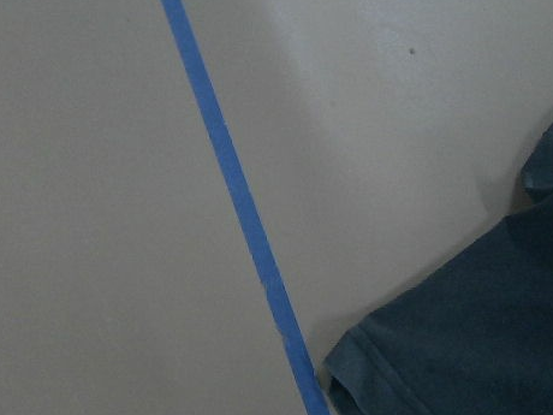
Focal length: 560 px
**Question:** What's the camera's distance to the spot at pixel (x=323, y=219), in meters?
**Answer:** 0.283 meters

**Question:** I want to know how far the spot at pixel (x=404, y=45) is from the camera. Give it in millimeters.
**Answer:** 315 millimeters

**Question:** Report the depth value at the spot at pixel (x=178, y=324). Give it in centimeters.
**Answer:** 26.2 centimeters

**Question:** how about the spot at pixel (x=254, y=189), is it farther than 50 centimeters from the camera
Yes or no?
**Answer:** no

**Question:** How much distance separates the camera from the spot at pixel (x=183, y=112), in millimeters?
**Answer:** 289 millimeters

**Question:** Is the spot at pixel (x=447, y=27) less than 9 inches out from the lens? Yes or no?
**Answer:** no

